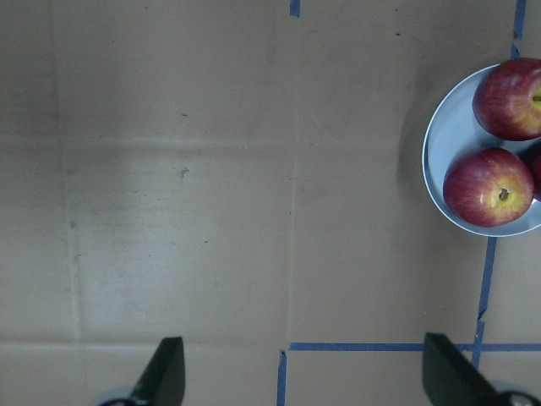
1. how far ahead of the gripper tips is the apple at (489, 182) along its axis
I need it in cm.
21.3 cm or so.
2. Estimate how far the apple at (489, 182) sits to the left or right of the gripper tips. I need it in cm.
Probably 19.1 cm to the right.
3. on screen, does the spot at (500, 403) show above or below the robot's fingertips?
In the image, the spot at (500, 403) is below the robot's fingertips.
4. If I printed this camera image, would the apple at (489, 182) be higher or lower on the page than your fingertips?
The apple at (489, 182) is higher in the camera image.
